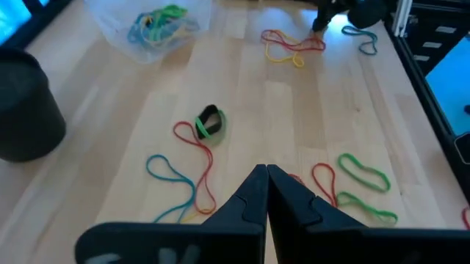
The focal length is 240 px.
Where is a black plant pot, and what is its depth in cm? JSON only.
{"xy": [31, 119], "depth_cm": 25.9}
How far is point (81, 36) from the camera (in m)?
0.45
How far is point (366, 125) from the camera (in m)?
0.38
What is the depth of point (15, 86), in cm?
26.2
